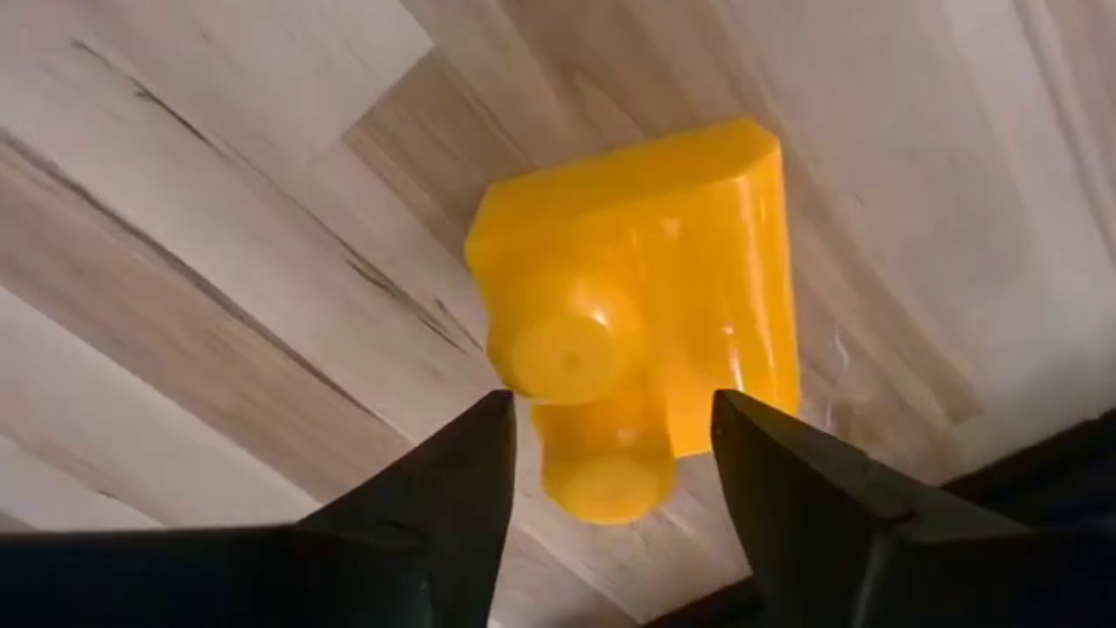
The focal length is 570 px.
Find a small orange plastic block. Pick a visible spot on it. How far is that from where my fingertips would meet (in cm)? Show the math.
Where the fingertips would meet: pixel (623, 411), depth: about 10.9 cm
Small orange plastic block: pixel (625, 246), depth: about 10.5 cm
Forward = object depth - fingertip depth = 10.5 - 10.9 = -0.4 cm
Right of the fingertips: about 0.0 cm
Down from the fingertips: about -3.1 cm
Total distance = sqrt(forward^2 + right^2 + down^2) = sqrt((-0.4)^2 + 0.0^2 + (-3.1)^2) = 3.1 cm
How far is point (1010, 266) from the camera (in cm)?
15.4
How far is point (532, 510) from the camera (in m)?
0.201
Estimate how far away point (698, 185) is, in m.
0.101
